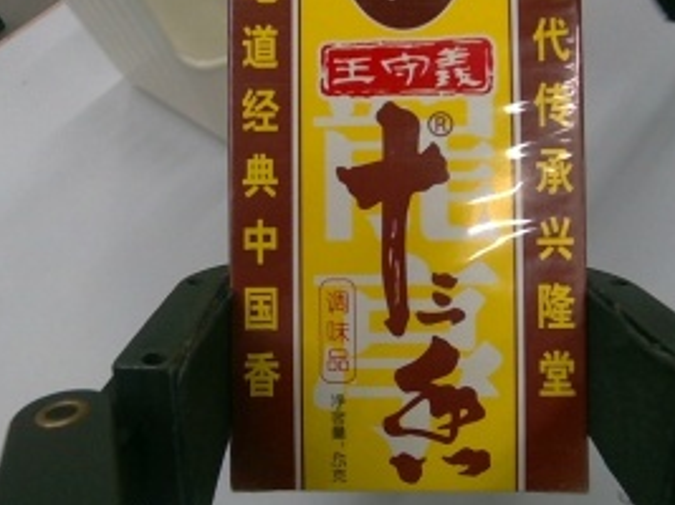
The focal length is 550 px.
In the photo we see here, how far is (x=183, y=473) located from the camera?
0.06 meters

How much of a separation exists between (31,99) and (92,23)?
9.5cm

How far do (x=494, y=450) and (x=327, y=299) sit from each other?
1.30 inches

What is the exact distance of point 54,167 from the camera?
10.87 inches

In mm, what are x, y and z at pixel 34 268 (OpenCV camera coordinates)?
(-131, 7, 237)

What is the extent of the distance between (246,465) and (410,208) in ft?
0.15

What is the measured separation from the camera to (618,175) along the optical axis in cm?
19.3

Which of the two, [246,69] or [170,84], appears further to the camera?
[170,84]

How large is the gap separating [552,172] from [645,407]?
0.03 metres

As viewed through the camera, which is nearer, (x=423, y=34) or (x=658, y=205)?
(x=423, y=34)

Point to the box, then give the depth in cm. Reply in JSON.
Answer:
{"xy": [408, 223], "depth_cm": 8.1}

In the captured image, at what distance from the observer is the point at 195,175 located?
0.25 m

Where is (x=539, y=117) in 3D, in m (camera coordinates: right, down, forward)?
(0.029, -0.020, 0.080)

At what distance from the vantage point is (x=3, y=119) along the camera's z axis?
31.6 centimetres

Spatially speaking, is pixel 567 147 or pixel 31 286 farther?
pixel 31 286

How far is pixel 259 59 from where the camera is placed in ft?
0.28

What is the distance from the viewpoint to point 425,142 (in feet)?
0.27

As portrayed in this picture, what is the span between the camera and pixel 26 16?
6.083 ft
